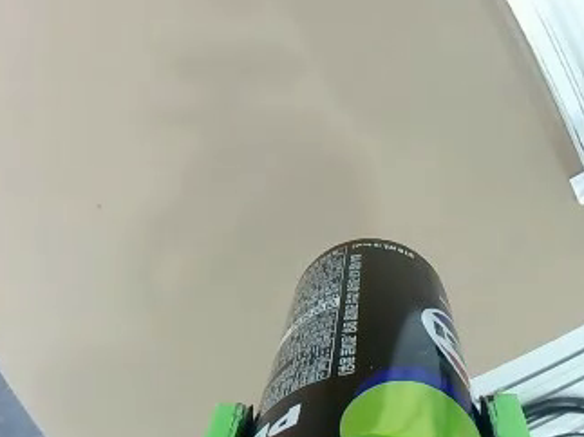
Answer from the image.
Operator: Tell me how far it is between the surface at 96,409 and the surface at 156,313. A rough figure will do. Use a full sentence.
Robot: Going straight from the surface at 96,409 to the surface at 156,313 covers 0.11 m.
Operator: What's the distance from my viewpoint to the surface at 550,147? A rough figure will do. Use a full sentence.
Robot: From the viewpoint of this photo, the surface at 550,147 is 0.43 m away.
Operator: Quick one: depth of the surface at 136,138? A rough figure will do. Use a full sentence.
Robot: The distance between the lens and the surface at 136,138 is 0.46 m.
